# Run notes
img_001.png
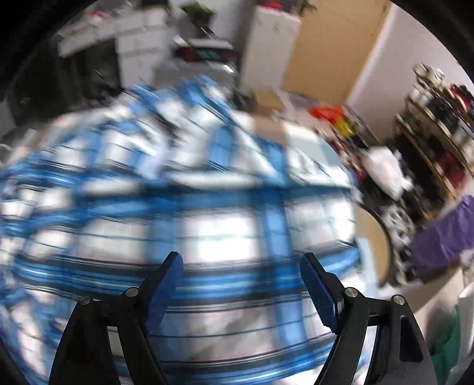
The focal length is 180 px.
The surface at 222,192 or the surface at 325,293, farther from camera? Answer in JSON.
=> {"estimate": "surface at 222,192"}
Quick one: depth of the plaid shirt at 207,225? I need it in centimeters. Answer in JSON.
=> {"estimate_cm": 15.9}
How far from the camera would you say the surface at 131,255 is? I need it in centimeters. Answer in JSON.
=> {"estimate_cm": 13.1}
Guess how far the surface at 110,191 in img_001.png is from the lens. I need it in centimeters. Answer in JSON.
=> {"estimate_cm": 15.4}
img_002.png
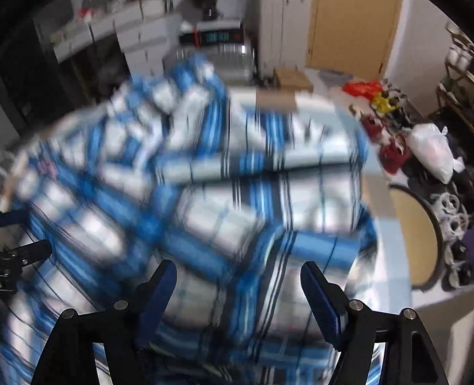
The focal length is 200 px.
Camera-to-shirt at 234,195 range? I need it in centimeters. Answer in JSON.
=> {"estimate_cm": 17.1}
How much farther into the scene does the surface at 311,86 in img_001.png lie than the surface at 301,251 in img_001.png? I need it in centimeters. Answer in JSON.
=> {"estimate_cm": 126.3}
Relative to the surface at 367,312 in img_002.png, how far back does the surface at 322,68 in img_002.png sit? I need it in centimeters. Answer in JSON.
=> {"estimate_cm": 134.1}
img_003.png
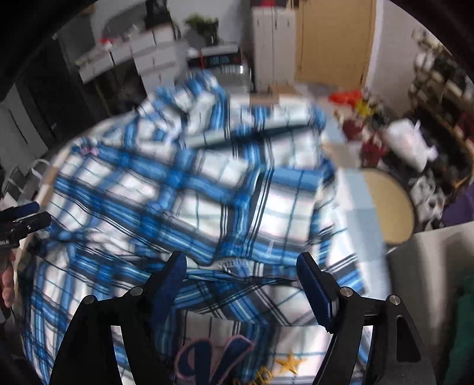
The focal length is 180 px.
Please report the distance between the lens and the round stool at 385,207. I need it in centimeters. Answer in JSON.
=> {"estimate_cm": 38.1}
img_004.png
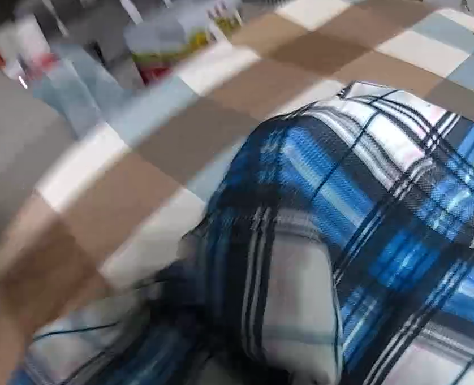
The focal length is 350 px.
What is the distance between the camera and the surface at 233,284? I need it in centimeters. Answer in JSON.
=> {"estimate_cm": 9.5}
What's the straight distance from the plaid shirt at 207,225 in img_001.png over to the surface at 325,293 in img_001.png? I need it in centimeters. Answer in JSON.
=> {"estimate_cm": 11.3}
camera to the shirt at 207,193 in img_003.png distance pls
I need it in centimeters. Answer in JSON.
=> {"estimate_cm": 18.1}
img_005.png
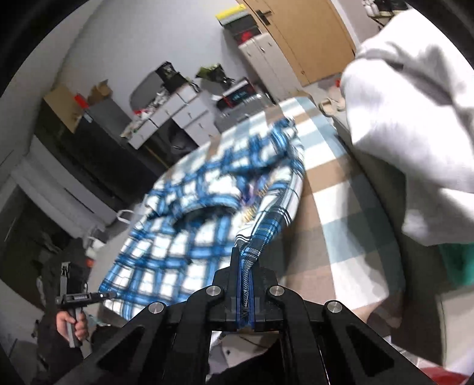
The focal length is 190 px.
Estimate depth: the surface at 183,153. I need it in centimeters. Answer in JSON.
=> {"estimate_cm": 192.9}
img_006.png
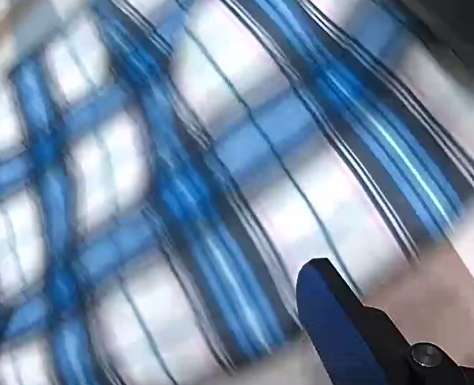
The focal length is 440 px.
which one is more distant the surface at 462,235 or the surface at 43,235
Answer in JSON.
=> {"estimate": "surface at 43,235"}
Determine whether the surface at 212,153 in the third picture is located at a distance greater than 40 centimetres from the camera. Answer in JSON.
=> {"estimate": false}
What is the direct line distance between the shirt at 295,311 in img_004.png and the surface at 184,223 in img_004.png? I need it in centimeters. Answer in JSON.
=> {"estimate_cm": 6.8}
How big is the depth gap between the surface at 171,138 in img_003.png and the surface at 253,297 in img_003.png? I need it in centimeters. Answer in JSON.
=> {"estimate_cm": 11.8}
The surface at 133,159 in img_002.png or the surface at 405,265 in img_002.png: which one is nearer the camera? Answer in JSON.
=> {"estimate": "surface at 405,265 in img_002.png"}
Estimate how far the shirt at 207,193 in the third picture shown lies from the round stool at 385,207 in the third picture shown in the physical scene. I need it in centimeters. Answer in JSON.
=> {"estimate_cm": 46.4}
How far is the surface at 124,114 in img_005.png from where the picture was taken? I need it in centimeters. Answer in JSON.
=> {"estimate_cm": 189.5}
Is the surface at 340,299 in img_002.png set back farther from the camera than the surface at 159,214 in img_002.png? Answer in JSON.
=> {"estimate": false}
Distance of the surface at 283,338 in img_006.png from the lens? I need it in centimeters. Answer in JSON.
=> {"estimate_cm": 17.2}
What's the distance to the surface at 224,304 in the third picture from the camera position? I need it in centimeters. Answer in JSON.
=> {"estimate_cm": 12.6}
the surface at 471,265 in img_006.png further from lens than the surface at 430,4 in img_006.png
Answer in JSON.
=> {"estimate": false}
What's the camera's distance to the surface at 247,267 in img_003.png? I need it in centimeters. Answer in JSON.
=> {"estimate_cm": 14.1}
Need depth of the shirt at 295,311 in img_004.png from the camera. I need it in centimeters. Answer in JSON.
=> {"estimate_cm": 8.4}
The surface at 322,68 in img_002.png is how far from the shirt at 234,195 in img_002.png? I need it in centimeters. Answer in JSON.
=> {"estimate_cm": 179.5}
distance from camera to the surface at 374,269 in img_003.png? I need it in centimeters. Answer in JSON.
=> {"estimate_cm": 12.7}
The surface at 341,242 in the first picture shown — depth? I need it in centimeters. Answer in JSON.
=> {"estimate_cm": 16.6}
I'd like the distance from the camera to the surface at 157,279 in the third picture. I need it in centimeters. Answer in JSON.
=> {"estimate_cm": 7.8}
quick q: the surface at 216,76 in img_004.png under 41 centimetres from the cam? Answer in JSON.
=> {"estimate": true}
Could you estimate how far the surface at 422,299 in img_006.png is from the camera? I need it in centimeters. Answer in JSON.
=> {"estimate_cm": 15.6}
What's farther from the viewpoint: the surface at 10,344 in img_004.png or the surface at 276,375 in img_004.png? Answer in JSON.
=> {"estimate": "surface at 10,344 in img_004.png"}
